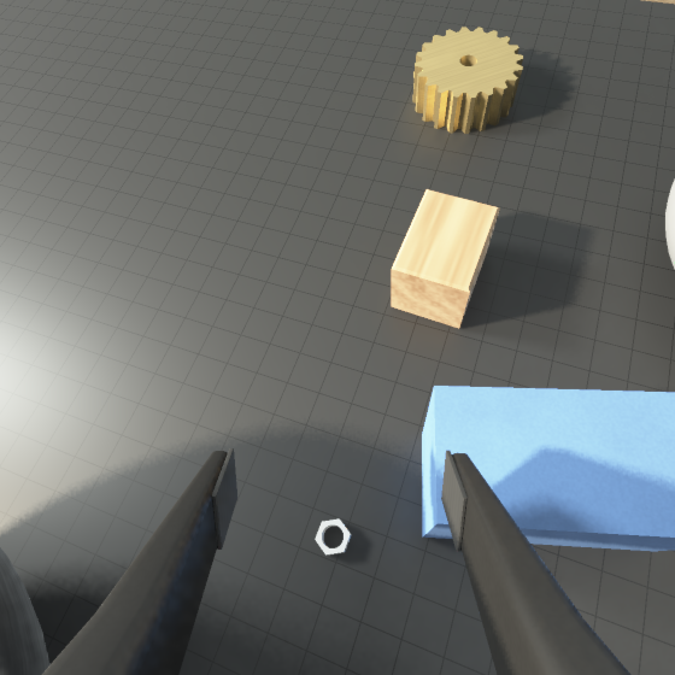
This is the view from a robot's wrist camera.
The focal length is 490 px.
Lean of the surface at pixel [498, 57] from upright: 90 degrees
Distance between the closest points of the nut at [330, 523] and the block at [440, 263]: 3.1 inches
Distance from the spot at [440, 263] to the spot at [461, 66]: 4.3 inches
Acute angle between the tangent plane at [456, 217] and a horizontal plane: 0 degrees
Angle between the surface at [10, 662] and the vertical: 10 degrees
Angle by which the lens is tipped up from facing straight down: 26 degrees
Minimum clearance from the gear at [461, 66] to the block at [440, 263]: 2.3 inches
